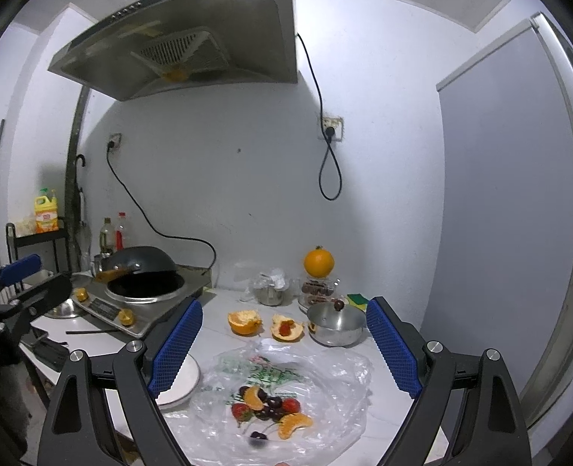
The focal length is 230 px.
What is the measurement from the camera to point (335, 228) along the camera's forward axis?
821 millimetres

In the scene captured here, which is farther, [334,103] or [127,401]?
[334,103]

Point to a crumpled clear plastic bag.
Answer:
[287, 401]

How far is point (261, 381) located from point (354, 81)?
1020 mm

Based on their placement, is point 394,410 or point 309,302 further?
point 309,302

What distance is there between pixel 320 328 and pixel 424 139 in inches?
31.71

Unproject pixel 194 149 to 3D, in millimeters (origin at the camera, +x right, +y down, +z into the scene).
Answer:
(-362, -329, 818)

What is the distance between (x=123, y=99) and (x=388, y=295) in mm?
1528

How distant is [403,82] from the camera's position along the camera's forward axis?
72.2 cm

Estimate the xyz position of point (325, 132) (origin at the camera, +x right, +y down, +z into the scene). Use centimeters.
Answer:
(14.1, -36.4, 77.0)

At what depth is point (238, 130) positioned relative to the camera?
2.621 feet

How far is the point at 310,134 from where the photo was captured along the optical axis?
78.5 centimetres

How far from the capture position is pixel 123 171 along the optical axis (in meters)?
0.847

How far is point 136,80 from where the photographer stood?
680 mm

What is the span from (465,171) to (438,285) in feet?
1.131

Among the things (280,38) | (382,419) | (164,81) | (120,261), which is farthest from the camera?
(164,81)

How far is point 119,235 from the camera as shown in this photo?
2.531 feet

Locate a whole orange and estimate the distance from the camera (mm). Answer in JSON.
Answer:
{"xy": [318, 263], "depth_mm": 684}

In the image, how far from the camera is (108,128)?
0.827 meters
